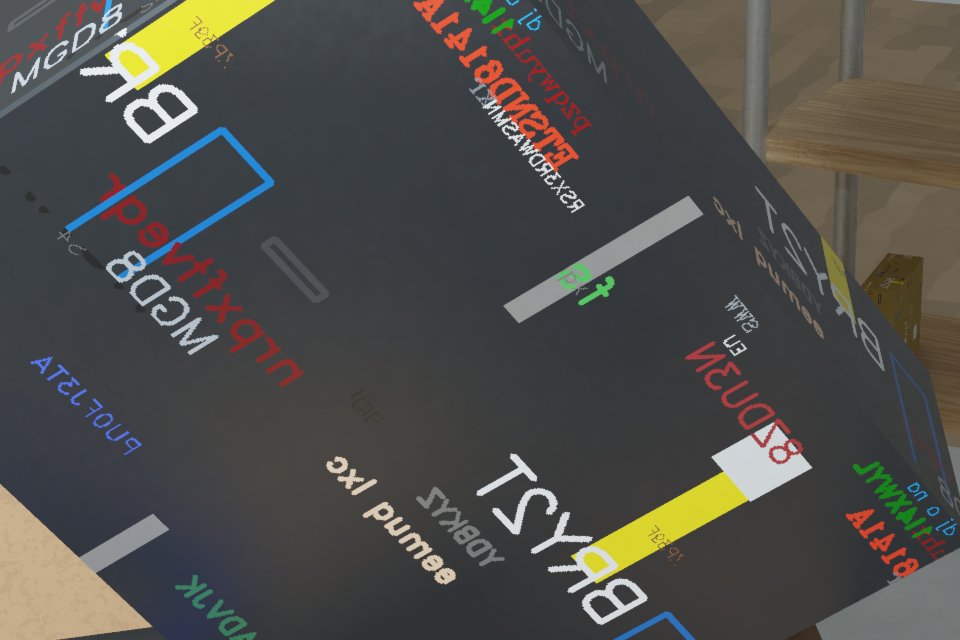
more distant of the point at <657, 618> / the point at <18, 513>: the point at <18, 513>
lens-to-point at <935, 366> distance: 2072 mm
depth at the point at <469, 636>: 612 mm
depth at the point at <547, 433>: 580 mm
